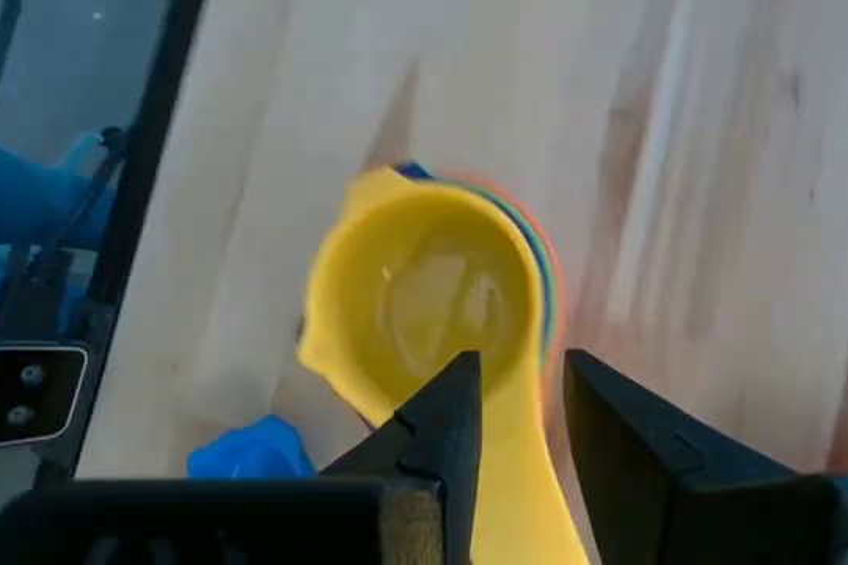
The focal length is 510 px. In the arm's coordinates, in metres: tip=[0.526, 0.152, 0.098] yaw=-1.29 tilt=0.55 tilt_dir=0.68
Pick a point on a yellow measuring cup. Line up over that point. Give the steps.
Yellow measuring cup: pixel (426, 284)
Spot straight below the gripper: (544, 368)
Gap right in the picture ≈ -0.048 m
Gap up in the picture ≈ 0.029 m
Picture right, in the arm's axes = (cos(yaw), sin(yaw)) = (cos(-1.29), sin(-1.29)) = (0.277, -0.961)
Picture up, in the arm's axes = (-sin(yaw), cos(yaw)) = (0.961, 0.277)
Move = gap right × picture right + gap up × picture up = -0.048 × (0.277, -0.961) + 0.029 × (0.961, 0.277) = (0.015, 0.054) m
New position = tip + move = (0.526, 0.152) + (0.015, 0.054) = (0.541, 0.206) m
Distance to move = √(0.015² + 0.054²) = 0.056 m
Lined up to begin with (within 0.02 m)? 0.056 ≥ 0.02, so no
